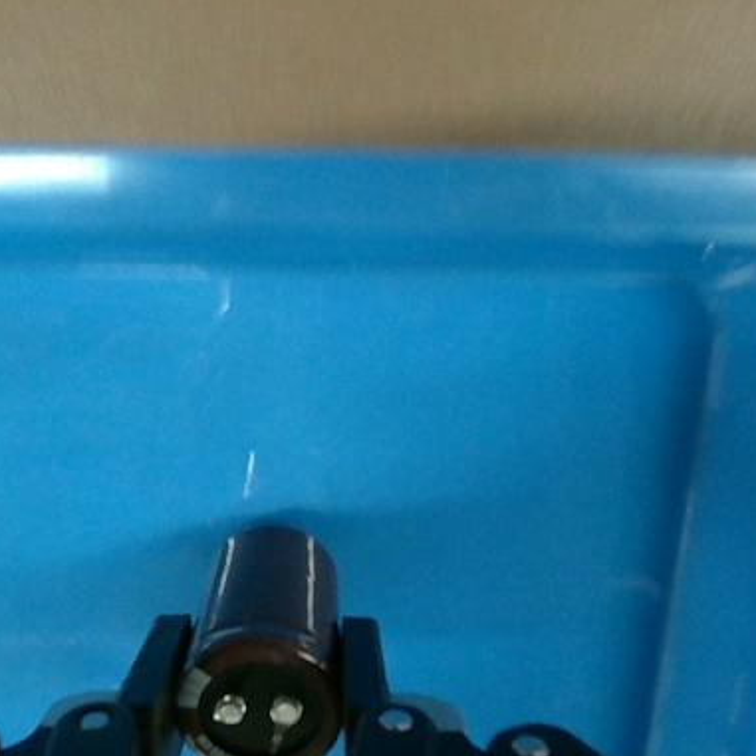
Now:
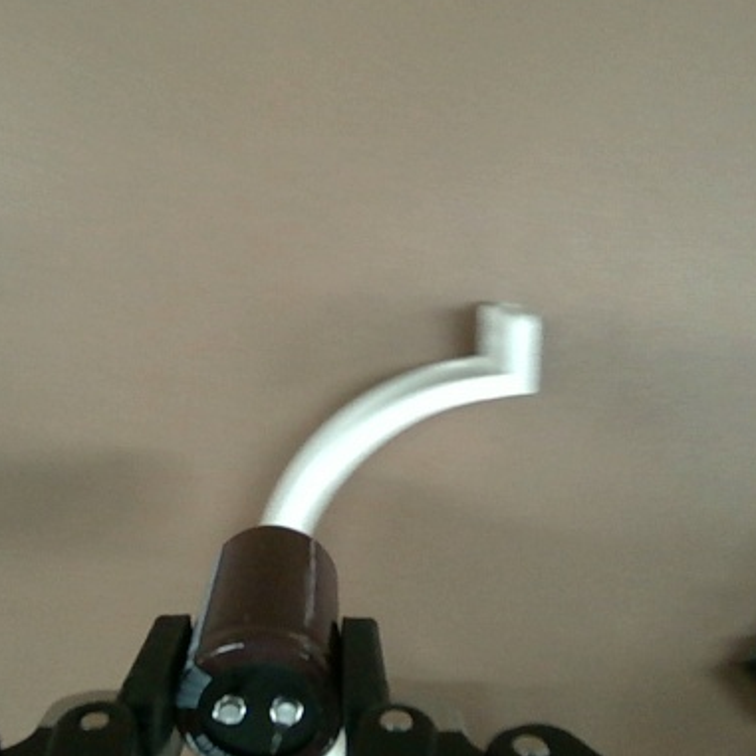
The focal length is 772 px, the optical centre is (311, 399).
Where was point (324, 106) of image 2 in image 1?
out of view
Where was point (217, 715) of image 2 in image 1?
moved
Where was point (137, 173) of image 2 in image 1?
out of view
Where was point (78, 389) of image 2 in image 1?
out of view
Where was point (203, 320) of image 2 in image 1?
out of view
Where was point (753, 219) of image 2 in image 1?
out of view
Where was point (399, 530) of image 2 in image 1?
out of view
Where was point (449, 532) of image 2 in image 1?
out of view
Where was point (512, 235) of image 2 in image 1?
out of view
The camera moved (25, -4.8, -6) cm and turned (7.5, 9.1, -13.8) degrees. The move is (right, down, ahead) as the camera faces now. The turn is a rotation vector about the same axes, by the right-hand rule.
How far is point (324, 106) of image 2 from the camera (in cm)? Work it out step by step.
In image 1: out of view, so can't triangulate
Depth ≈ 24.2 cm
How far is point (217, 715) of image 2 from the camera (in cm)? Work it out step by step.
In image 1: it moved, so can't triangulate
Depth ≈ 13.6 cm
